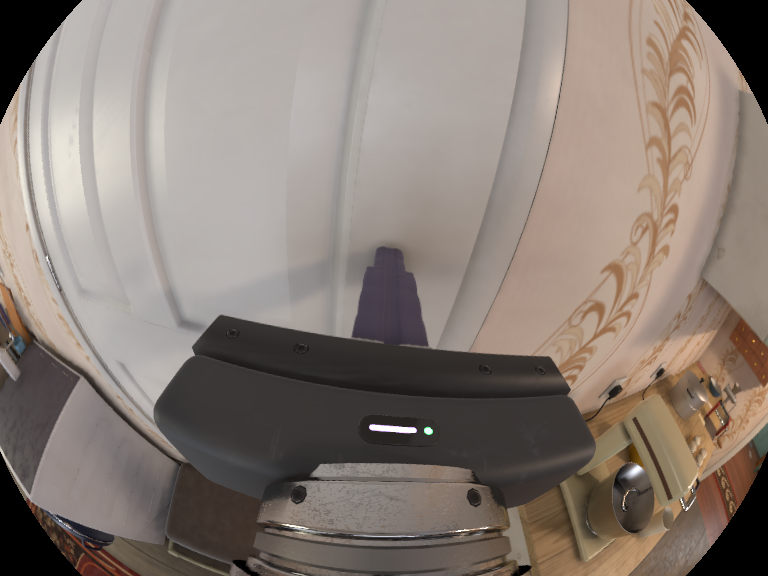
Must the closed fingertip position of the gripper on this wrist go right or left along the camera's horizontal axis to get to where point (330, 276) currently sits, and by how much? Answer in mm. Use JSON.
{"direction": "left", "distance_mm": 53}

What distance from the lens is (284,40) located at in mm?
108

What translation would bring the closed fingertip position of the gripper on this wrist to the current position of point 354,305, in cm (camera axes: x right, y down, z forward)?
(-3.1, 3.9, 2.8)

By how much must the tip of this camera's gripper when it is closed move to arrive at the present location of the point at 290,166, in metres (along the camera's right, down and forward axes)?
(-0.074, -0.070, -0.040)

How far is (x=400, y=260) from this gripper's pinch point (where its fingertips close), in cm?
2.9

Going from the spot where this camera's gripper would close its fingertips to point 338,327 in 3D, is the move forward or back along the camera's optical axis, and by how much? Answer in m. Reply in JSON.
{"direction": "forward", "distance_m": 0.046}

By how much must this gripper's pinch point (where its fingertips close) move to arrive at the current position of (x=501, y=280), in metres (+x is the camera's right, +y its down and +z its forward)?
(0.123, 0.014, 0.043)

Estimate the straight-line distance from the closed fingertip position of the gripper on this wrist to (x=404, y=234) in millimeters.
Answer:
26

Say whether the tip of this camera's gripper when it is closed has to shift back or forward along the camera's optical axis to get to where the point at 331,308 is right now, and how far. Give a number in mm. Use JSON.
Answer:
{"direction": "forward", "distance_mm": 43}

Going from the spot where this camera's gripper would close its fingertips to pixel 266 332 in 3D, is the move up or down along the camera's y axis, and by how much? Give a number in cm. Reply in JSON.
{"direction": "down", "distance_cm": 3.7}

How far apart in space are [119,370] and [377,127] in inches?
30.12

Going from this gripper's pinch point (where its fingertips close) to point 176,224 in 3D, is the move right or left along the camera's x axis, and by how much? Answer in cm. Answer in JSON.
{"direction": "left", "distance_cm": 20.9}

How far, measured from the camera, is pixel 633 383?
0.551m

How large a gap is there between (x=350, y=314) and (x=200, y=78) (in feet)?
0.859

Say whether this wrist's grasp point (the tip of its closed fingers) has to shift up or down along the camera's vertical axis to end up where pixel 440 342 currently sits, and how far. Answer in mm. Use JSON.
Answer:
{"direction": "down", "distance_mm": 90}

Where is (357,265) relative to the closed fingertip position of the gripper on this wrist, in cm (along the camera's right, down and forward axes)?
(-2.5, 0.3, 0.4)

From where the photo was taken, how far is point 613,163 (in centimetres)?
17.1

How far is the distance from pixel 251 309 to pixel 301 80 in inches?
8.71

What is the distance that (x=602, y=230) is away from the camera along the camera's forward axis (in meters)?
0.218

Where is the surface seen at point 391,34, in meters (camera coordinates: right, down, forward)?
(0.005, -0.173, 0.109)
